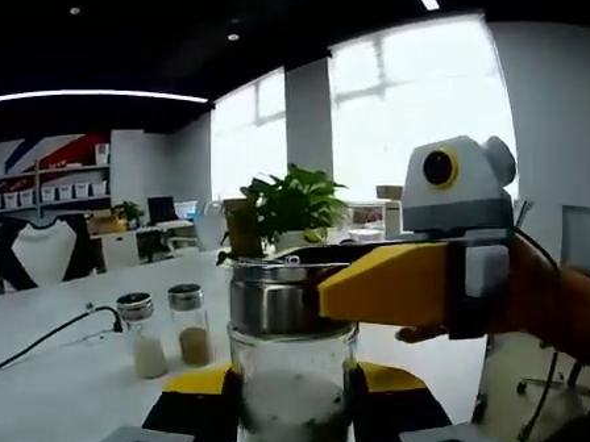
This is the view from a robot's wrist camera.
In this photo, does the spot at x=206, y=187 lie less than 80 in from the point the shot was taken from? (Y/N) N
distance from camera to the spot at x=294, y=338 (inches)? 3.0 in
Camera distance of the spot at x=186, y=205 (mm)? 3534 mm
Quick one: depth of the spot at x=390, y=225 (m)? 1.062 m
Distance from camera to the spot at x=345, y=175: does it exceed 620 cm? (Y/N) N
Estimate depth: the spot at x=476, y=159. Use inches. 5.5 in
